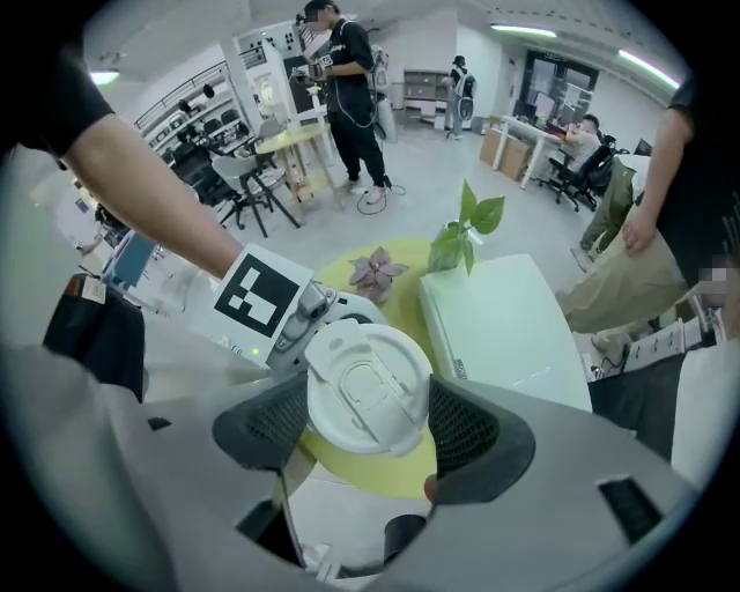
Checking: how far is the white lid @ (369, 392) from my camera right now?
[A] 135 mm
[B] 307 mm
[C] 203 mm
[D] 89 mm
[D] 89 mm
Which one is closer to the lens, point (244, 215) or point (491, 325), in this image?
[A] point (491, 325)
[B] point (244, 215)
[A] point (491, 325)
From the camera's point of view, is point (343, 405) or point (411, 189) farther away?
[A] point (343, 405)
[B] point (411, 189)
[B] point (411, 189)
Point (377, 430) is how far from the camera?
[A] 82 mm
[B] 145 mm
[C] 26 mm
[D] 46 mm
[A] 82 mm
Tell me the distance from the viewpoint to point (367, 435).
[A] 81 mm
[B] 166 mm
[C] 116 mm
[A] 81 mm
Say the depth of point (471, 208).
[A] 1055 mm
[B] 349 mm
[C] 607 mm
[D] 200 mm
[D] 200 mm
